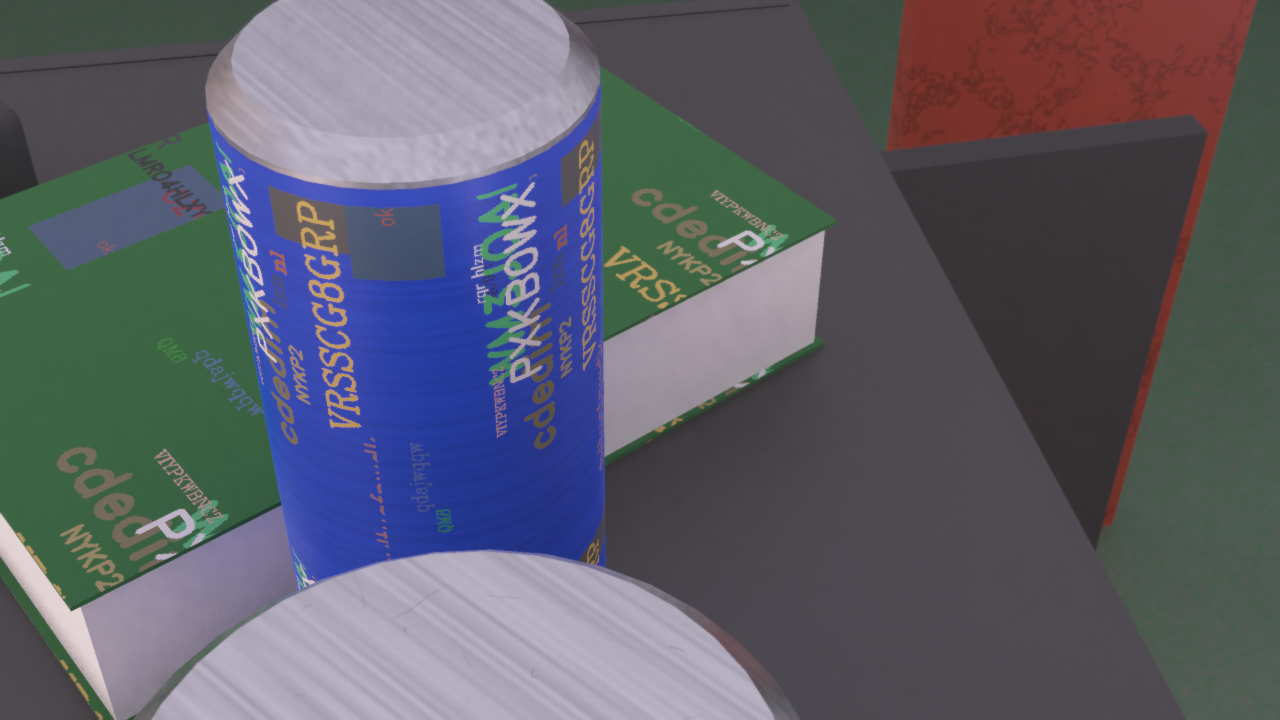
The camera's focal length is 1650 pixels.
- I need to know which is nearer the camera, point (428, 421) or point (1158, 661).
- Point (428, 421).
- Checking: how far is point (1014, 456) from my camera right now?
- 1.2 feet.
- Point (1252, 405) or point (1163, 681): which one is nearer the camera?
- Point (1163, 681).
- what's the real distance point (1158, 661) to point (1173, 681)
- 0.1 feet.
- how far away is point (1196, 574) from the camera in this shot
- 7.2 feet.
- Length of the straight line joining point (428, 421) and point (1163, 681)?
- 0.5 feet.
